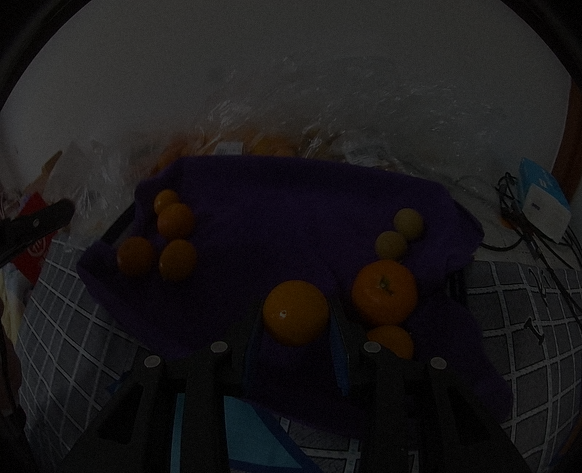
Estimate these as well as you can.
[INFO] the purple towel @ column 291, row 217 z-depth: 20.6 cm.
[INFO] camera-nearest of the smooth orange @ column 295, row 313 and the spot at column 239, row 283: The smooth orange @ column 295, row 313.
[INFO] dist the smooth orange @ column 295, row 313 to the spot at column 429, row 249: 12.0 cm.
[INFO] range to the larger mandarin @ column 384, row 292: 11.4 cm.
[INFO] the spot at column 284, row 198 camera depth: 22.6 cm.
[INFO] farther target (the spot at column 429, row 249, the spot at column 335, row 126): The spot at column 335, row 126.
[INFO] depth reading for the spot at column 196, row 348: 13.2 cm.
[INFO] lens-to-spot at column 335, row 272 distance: 16.0 cm.
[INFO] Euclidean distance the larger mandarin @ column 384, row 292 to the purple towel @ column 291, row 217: 11.8 cm.
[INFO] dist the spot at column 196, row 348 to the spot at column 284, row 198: 16.1 cm.
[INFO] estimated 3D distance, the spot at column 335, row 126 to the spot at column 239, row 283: 21.3 cm.
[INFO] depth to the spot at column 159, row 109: 33.6 cm.
